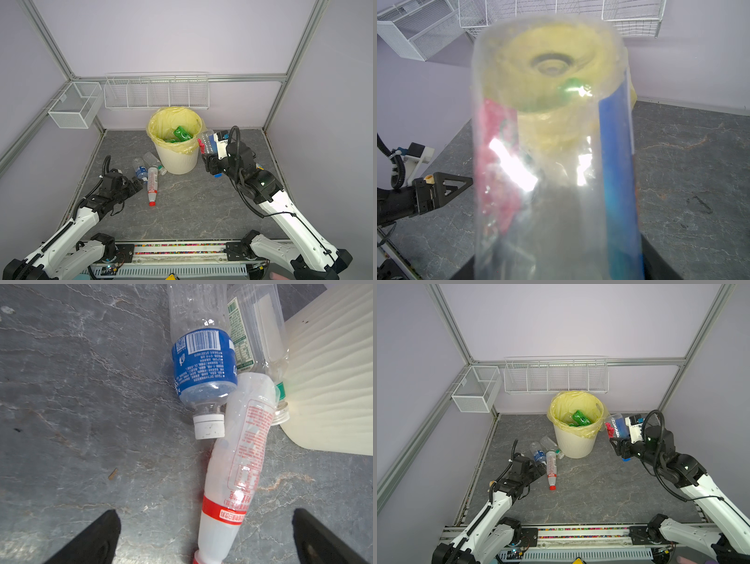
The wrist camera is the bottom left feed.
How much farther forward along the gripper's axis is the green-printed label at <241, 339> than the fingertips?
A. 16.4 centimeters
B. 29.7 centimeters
A
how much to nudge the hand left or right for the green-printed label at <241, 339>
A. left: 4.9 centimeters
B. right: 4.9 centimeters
B
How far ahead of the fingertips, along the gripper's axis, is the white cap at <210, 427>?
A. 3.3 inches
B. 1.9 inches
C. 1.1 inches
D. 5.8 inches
A
